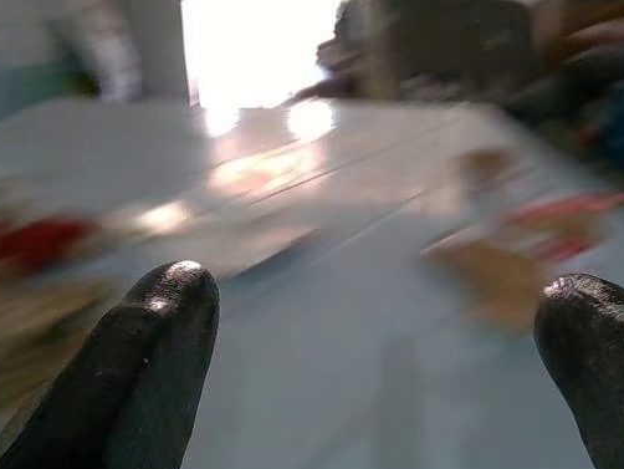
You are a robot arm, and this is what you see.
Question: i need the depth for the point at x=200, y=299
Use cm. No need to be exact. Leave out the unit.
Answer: 9

